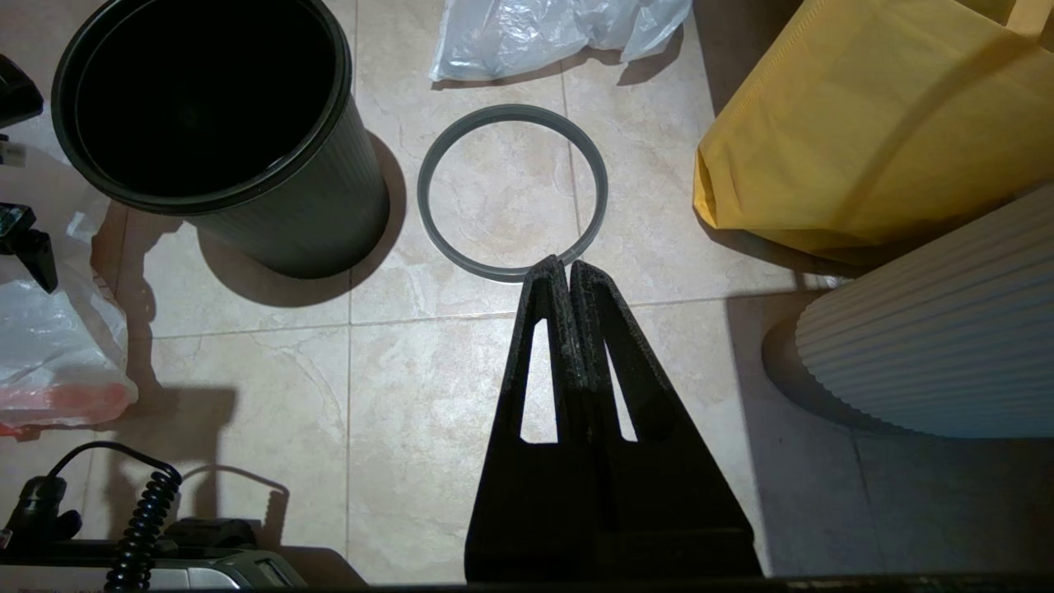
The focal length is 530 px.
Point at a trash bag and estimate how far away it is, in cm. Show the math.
Position in the image: (506, 38)
Edge pixels: (439, 40), (668, 40)
Apparent size = 668 - 439 = 229 px
Real size ≈ 31.1 cm
Distance from the camera = focal length * real size / apparent size = 530 * 31.1 / 229 = 72.0 cm
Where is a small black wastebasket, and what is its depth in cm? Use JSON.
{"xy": [210, 130], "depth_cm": 62.2}
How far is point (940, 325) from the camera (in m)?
0.401
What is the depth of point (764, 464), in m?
0.633
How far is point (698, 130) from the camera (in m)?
0.750
